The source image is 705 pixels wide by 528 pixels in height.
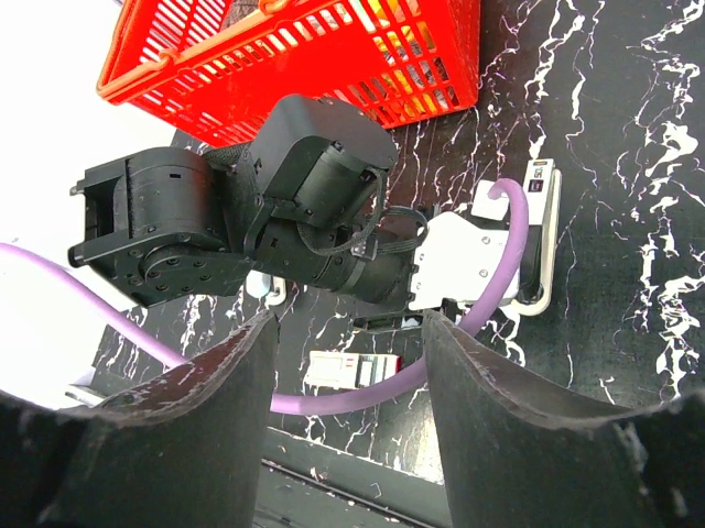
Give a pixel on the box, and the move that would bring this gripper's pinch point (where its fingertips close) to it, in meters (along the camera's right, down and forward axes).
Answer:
(353, 371), offset (-0.003, 0.095, 0.331)

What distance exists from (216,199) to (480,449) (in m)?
0.21

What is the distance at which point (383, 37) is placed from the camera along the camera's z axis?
41.4cm

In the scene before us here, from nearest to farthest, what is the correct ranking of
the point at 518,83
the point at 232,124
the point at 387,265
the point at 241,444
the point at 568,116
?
the point at 241,444, the point at 387,265, the point at 568,116, the point at 518,83, the point at 232,124

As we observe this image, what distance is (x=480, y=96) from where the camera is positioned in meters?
0.53

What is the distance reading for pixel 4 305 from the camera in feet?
2.29

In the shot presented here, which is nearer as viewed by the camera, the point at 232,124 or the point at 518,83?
the point at 518,83

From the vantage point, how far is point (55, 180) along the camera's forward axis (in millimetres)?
747

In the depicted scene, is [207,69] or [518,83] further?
[518,83]

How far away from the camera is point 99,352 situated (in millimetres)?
771

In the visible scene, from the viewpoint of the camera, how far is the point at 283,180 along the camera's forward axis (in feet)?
0.74

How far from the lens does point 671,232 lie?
375 mm

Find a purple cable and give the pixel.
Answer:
[485, 297]

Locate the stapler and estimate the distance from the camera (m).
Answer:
[541, 233], 0.382 m

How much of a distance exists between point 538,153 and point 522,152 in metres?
0.02

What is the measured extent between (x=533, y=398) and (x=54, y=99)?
92.1 centimetres

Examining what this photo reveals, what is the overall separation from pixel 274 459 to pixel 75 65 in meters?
0.76

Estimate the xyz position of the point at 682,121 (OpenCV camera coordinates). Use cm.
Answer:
(30.4, -13.8, 39.9)

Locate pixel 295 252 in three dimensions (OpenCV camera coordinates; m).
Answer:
(-0.038, -0.010, 0.270)

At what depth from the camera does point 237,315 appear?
0.62 metres
